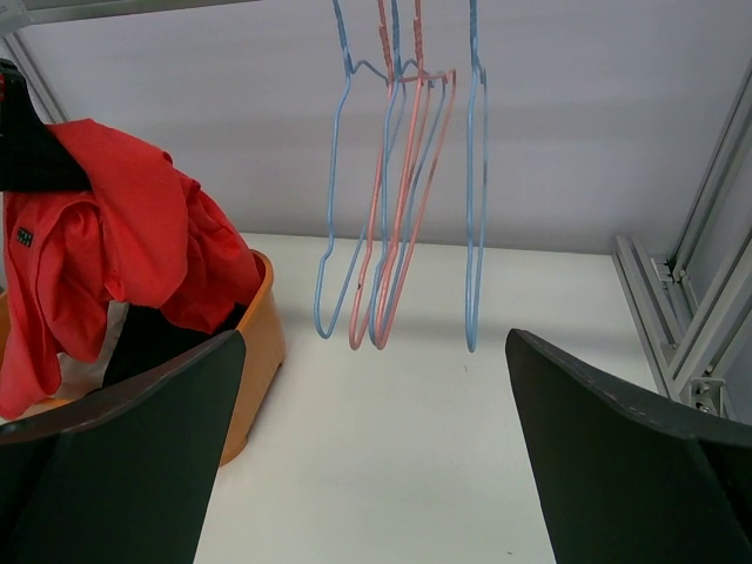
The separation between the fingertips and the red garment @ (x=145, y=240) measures 36.8 cm.
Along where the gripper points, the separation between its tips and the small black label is 22.2 cm.
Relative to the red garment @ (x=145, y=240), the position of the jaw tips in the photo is lower.
